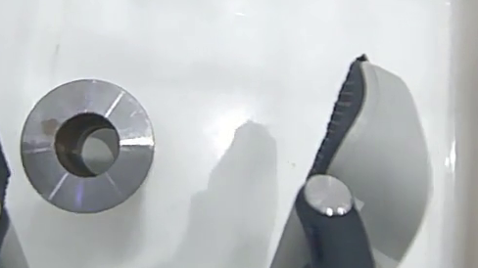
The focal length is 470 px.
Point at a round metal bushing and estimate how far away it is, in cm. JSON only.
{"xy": [89, 133], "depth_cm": 13.7}
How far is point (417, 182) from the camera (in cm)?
9.1
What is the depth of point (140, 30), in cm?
19.0
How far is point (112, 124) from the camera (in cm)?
13.2
